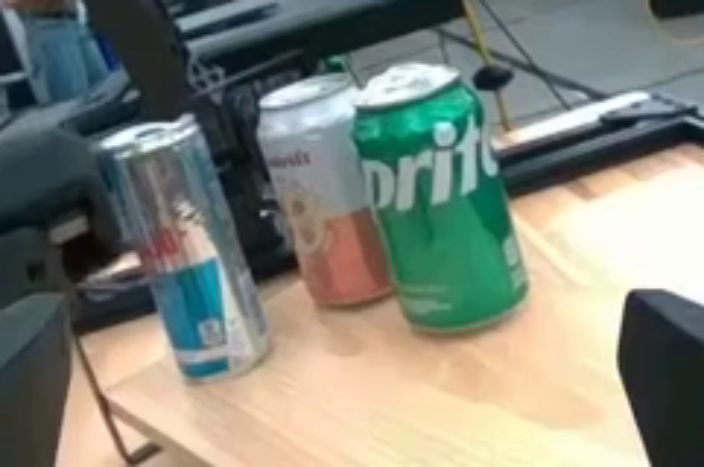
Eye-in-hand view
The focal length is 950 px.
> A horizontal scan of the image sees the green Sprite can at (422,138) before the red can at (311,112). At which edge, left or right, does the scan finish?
left
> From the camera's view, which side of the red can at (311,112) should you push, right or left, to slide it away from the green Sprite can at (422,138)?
right
